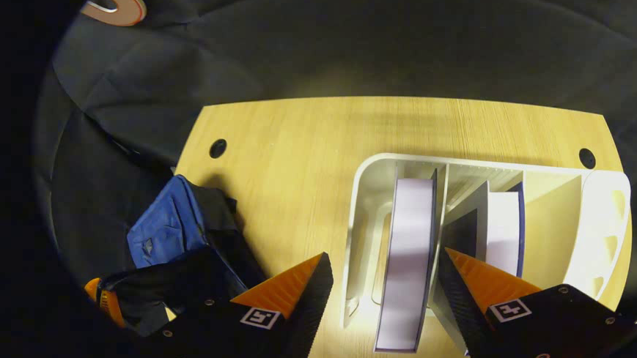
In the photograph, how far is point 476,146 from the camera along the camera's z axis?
1.184 feet

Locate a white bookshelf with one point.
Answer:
(363, 208)

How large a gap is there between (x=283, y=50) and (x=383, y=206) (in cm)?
32.4

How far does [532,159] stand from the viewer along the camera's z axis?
1.017 ft

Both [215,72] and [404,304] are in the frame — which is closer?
[404,304]

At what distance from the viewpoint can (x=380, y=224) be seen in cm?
36.5

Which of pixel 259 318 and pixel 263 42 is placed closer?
pixel 259 318

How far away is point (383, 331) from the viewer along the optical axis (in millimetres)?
128

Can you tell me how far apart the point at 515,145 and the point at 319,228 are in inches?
16.36

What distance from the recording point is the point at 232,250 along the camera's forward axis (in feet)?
1.24

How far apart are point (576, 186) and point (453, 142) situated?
0.851ft

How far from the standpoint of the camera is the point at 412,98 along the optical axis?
1.433 feet

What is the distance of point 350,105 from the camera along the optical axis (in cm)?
47.6

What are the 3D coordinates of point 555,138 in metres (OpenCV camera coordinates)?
(0.484, -0.083, 0.298)

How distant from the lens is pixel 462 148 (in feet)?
1.21

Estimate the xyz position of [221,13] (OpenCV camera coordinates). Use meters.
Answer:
(-0.151, -0.236, 0.223)

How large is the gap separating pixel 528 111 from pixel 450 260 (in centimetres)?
48.2

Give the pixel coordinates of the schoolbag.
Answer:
(162, 230)
